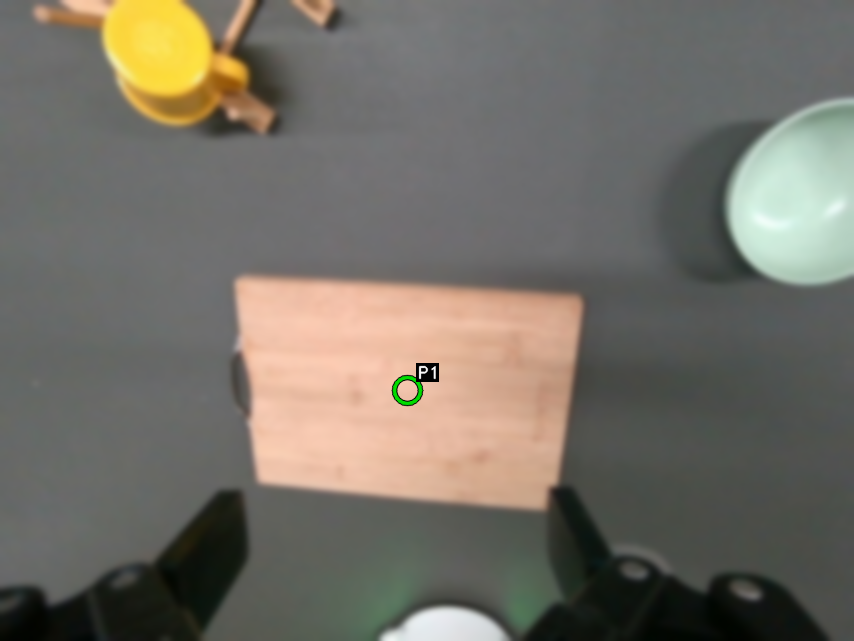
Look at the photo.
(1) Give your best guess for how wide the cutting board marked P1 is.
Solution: About 12.9 inches.
